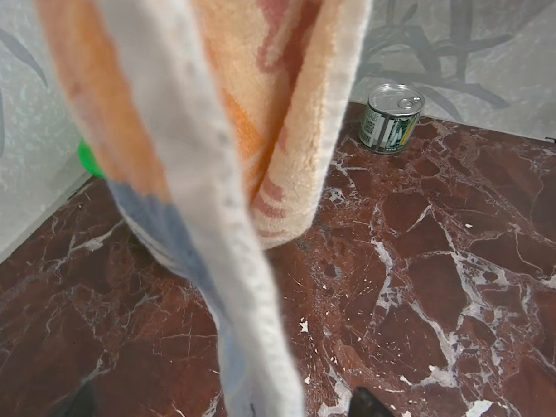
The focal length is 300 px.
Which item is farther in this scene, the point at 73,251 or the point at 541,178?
the point at 541,178

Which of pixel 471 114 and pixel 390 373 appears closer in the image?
pixel 390 373

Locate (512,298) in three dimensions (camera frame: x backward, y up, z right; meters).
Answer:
(-0.369, -0.091, 0.241)

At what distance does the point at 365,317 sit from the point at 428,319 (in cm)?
6.2

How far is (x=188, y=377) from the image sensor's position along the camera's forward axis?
28.9 cm

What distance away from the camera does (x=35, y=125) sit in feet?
1.306

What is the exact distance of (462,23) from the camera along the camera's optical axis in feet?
1.789

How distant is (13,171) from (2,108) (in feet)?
0.268

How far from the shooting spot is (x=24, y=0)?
353 millimetres

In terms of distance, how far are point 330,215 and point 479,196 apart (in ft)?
0.635

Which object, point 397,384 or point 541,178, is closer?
point 397,384

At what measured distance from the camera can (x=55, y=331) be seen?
0.305m

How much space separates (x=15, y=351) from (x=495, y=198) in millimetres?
619

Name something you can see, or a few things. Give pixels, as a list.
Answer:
- orange towel (257, 53)

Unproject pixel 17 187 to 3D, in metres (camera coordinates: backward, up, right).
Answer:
(-0.391, 0.031, -0.384)

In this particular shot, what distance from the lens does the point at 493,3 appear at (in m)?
0.521

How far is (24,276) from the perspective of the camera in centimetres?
34.4

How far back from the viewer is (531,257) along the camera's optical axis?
0.404m
